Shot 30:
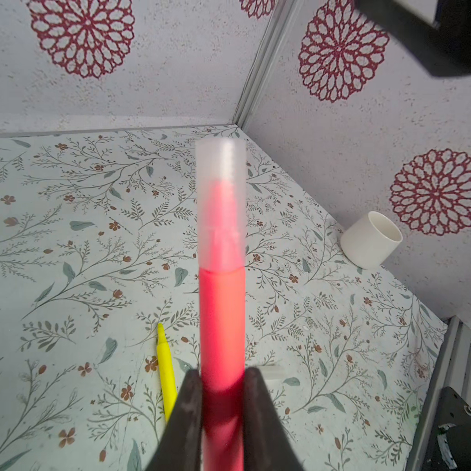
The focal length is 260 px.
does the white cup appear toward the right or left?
Right
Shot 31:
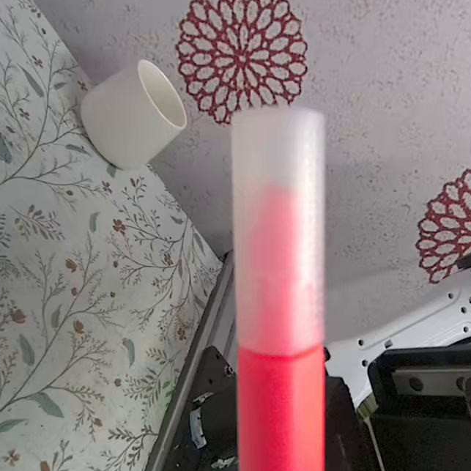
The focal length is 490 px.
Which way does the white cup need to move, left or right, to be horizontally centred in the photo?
Right
